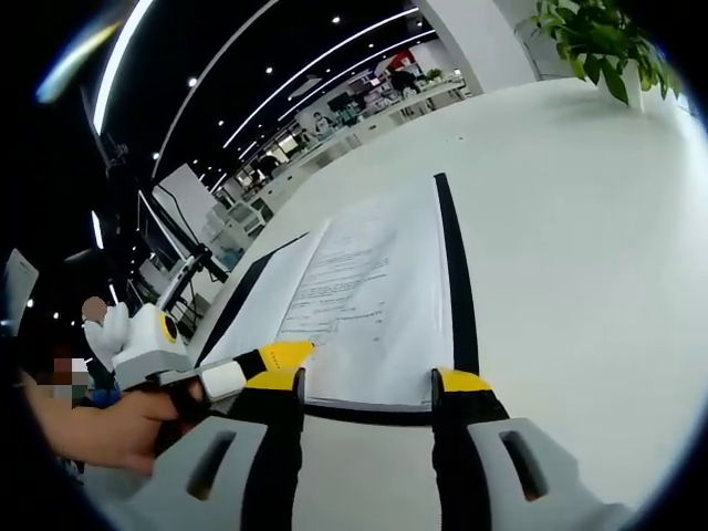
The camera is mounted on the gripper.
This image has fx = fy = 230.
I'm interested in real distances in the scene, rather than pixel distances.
The vector from the spot at pixel (268, 198) to the spot at pixel (326, 210) has a length of 2653 mm.
The z-distance from the camera to the spot at pixel (326, 210) is 493 mm.
The depth of the spot at pixel (413, 215) is 259 mm.
The distance from the spot at pixel (413, 229) to the spot at pixel (201, 219) is 4883 mm.
Along the optical axis, the spot at pixel (201, 219) is offset behind the spot at pixel (268, 198) by 1002 mm.
The spot at pixel (425, 104) appears at a camera distance of 3649 mm.
